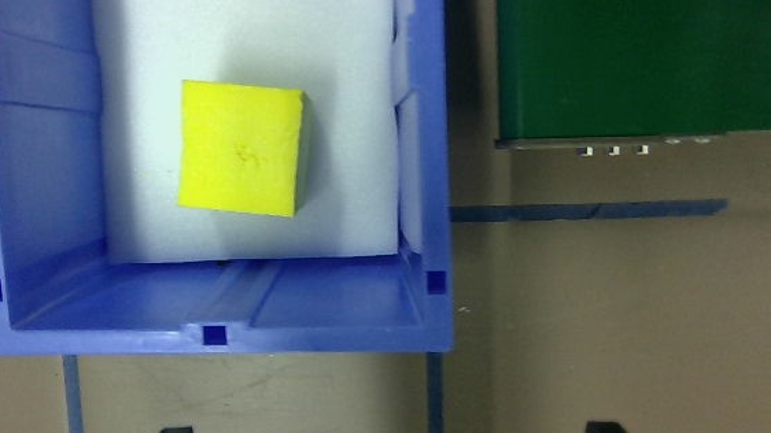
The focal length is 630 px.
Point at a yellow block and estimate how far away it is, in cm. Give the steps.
Location: (242, 129)
Endpoints: (233, 210), (244, 86)
Size in pixels = sqrt((244 - 233)**2 + (210 - 86)**2) = 124 px
Physical size ~ 6.2 cm
Distance from the camera = focal length * physical size / size in pixels = 630 * 6.2 / 124 = 31.5 cm
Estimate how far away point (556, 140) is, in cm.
32.8
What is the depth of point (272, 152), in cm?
31.7
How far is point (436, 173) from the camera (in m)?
0.28
